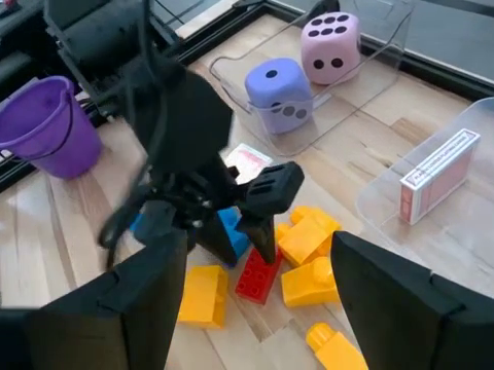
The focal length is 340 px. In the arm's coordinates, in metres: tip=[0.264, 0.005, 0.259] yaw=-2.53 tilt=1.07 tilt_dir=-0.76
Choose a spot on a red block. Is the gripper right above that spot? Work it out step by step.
Red block: at (256, 276)
Where the gripper would land: below the picture
Gap right in the picture ≈ -0.068 m
Gap up in the picture ≈ 0.103 m
Picture right, in the arm's axes = (cos(yaw), sin(yaw)) = (cos(-2.53), sin(-2.53)) = (-0.819, -0.574)
Picture up, in the arm's axes = (-sin(yaw), cos(yaw)) = (0.574, -0.819)
Move = gap right × picture right + gap up × picture up = -0.068 × (-0.819, -0.574) + 0.103 × (0.574, -0.819) = (0.115, -0.045) m
Goal = tip + move = (0.264, 0.005) + (0.115, -0.045) = (0.379, -0.040) m
Distance to move = √(0.115² + (-0.045)²) = 0.123 m
Lined up (within 0.02 m)? 0.123 ≥ 0.02, so no
